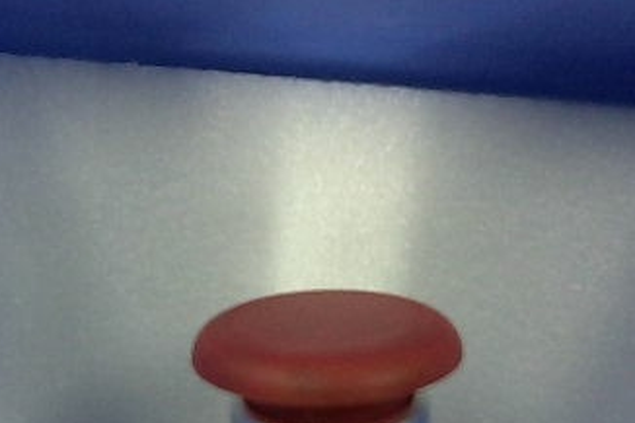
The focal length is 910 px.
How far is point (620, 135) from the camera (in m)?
0.17
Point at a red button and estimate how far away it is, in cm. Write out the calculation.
Location: (320, 361)
Opposite edges: (193, 361), (458, 361)
Size in the image = 458 - 193 = 265 px
Real size ~ 4.1 cm
Depth = focal length * real size / size in the image = 910 * 4.1 / 265 = 14.1 cm
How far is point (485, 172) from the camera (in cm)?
16.9
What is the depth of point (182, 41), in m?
0.16
